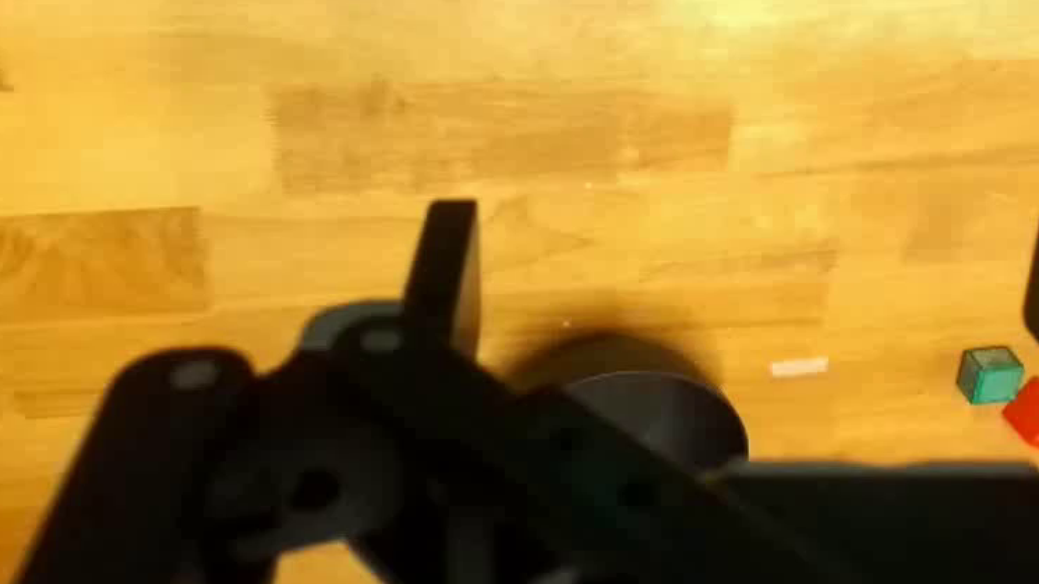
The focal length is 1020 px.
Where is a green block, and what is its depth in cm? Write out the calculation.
Location: (990, 377)
Edge pixels: (957, 376), (1025, 376)
Apparent span = 1025 − 957 = 68 px
Actual span ≈ 4.7 cm
Depth = focal length × actual span / apparent span = 1020 × 4.7 / 68 = 70.5 cm
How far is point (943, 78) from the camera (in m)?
0.608
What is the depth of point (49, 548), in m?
0.083
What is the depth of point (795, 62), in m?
0.591
